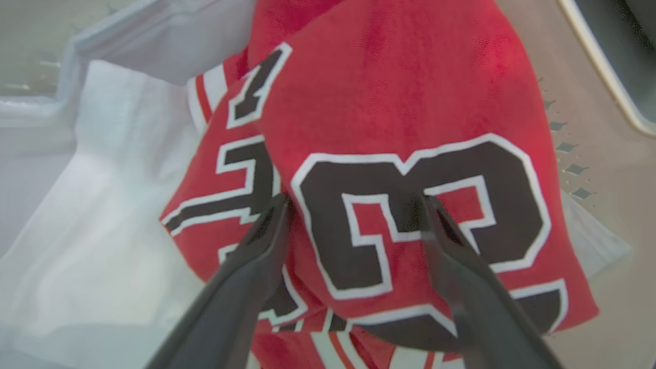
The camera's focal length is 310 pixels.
Input: If I drew a straight line from the surface at column 424, row 168 to the surface at column 542, row 210, how long would it be?
[A] 4 centimetres
[B] 1 centimetre
[C] 2 centimetres
Output: [A]
Input: The surface at column 532, row 244 and the surface at column 616, row 96: distance?
[A] 9 centimetres
[B] 2 centimetres
[C] 4 centimetres
[D] 1 centimetre
Output: [A]
Input: How far does the camera sit from the surface at column 532, row 244?
[A] 36 centimetres
[B] 71 centimetres
[C] 9 centimetres
[D] 19 centimetres
Output: [C]
Input: Which is the more distant of the surface at column 74, row 269 and the surface at column 403, row 315?
[A] the surface at column 403, row 315
[B] the surface at column 74, row 269
Output: [B]
Input: Is it the case that the surface at column 146, row 279 is closer to the camera than the surface at column 542, row 210?
[A] No
[B] Yes
Output: [A]
Input: Depth estimate for the surface at column 424, row 168, please.
[A] 10 centimetres
[B] 3 centimetres
[C] 5 centimetres
[D] 20 centimetres
Output: [A]
